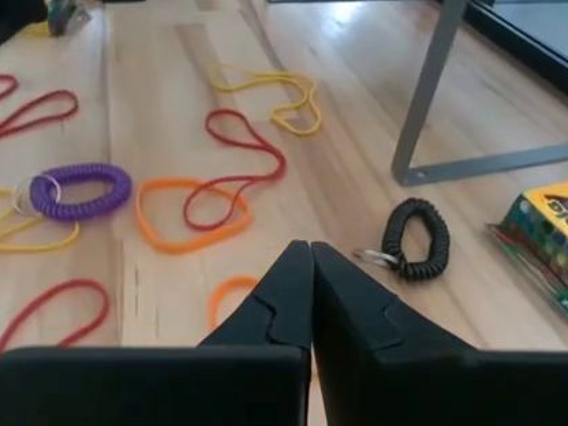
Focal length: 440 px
(1) will need to grip the black coil @ (415,271), how wide is it
Solution: Roughly 1.5 inches
(2) What's the depth to the black coil @ (415,271)?
Solution: Roughly 8.7 inches
